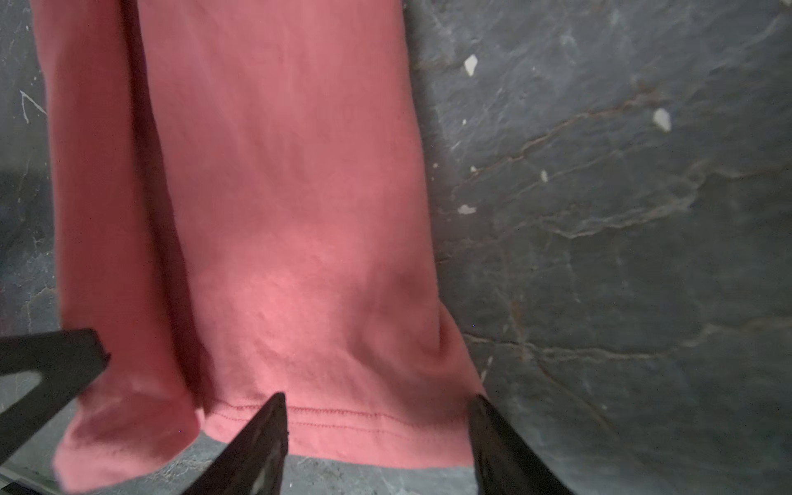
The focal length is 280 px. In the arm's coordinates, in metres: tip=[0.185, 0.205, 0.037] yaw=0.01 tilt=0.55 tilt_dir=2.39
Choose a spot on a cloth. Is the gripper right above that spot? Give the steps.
Cloth: at (243, 239)
Where the gripper would land: (391, 382)
Offset right in the picture ~ -0.073 m
Offset up in the picture ~ 0.050 m
Picture right, in the arm's axes = (cos(yaw), sin(yaw)) = (cos(0.01), sin(0.01)) = (1.000, 0.010)
Picture up, in the arm's axes = (-sin(yaw), cos(yaw)) = (-0.010, 1.000)
Move = offset right * picture right + offset up * picture up = -0.073 * (1.000, 0.010) + 0.050 * (-0.010, 1.000) = (-0.073, 0.049) m
New position = tip + move = (0.185, 0.205) + (-0.073, 0.049) = (0.112, 0.254) m
Distance to move = sqrt((-0.073)**2 + 0.049**2) = 0.088 m
Lined up (within 0.02 m)? 0.088 >= 0.02, so no
